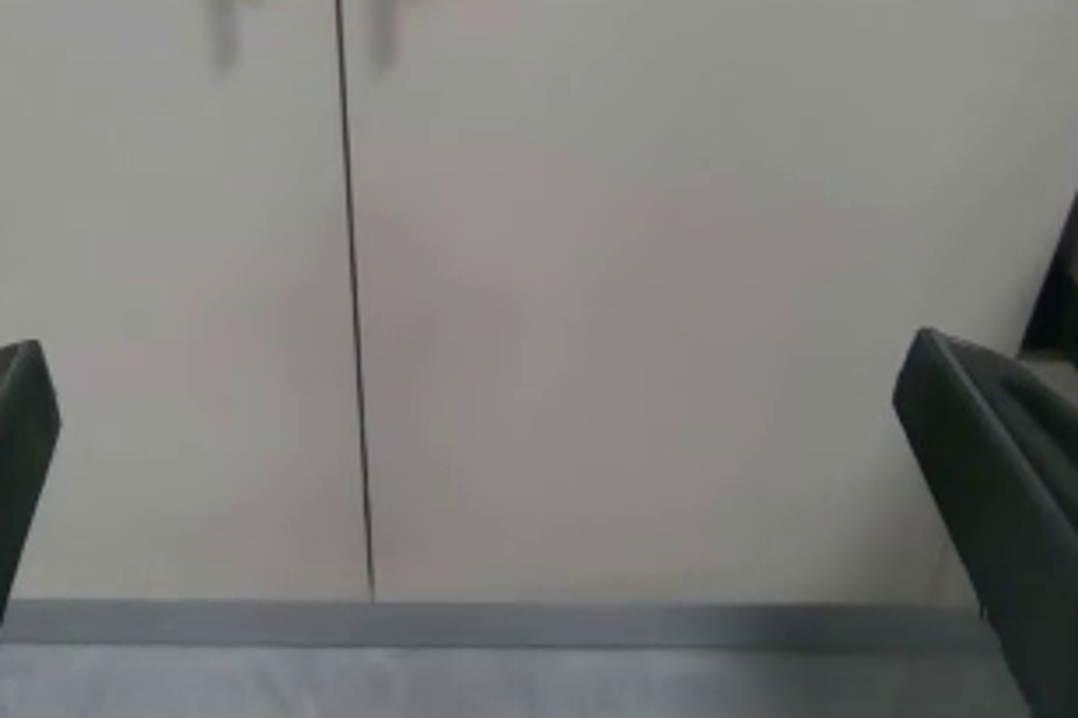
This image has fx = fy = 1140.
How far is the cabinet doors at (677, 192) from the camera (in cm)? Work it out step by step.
Physical size ≈ 40.3 cm
Edges: (355, 192), (1072, 192)
Size in pixels = 1072 - 355 = 717 px
Distance from the camera = focal length * physical size / size in pixels = 1140 * 40.3 / 717 = 64.1 cm
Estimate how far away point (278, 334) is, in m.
0.71
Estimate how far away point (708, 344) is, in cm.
70.8
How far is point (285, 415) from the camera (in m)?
0.75
